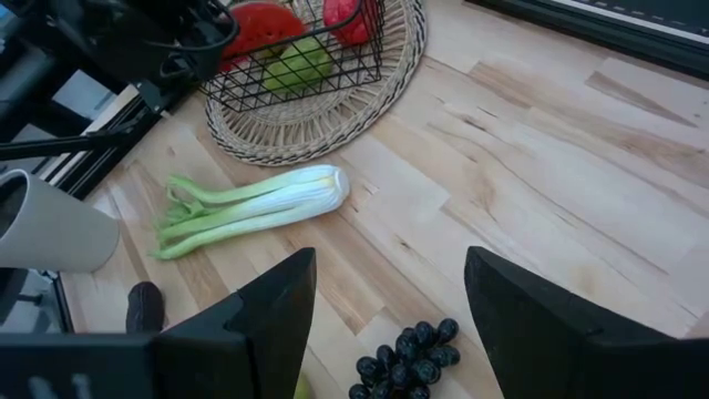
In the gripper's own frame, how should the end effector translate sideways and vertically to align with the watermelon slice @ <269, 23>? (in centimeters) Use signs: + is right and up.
-12.7, 10.6
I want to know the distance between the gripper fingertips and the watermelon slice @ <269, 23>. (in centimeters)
44.1
